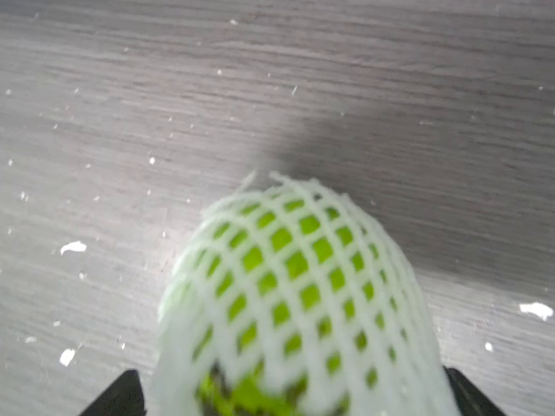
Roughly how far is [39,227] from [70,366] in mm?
73

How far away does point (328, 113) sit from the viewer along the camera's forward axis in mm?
137

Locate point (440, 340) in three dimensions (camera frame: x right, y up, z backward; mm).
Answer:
(66, -50, -143)

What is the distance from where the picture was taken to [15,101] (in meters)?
0.181

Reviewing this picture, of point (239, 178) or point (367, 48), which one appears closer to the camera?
point (367, 48)

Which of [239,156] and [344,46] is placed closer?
[344,46]

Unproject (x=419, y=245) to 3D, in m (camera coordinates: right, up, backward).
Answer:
(0.056, -0.014, -0.137)

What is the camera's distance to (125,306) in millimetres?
187

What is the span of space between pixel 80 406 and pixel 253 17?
0.699 feet

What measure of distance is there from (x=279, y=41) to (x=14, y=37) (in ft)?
0.441

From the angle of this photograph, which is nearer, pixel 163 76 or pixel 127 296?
pixel 163 76

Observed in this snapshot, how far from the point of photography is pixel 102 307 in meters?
0.191

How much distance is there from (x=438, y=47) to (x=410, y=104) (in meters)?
0.021

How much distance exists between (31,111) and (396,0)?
0.177 meters

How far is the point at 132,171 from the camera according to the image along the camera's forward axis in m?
0.169

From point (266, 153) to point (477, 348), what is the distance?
111mm

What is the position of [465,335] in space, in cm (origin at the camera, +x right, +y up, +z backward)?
(7.5, -4.7, -13.9)

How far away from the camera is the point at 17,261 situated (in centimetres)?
20.3

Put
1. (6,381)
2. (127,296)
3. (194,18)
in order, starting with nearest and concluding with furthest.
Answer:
(194,18) < (127,296) < (6,381)

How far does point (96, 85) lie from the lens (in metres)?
0.166

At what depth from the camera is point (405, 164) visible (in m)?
0.132

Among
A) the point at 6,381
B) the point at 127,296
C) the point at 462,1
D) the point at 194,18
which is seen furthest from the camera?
the point at 6,381

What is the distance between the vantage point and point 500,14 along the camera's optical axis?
113 millimetres
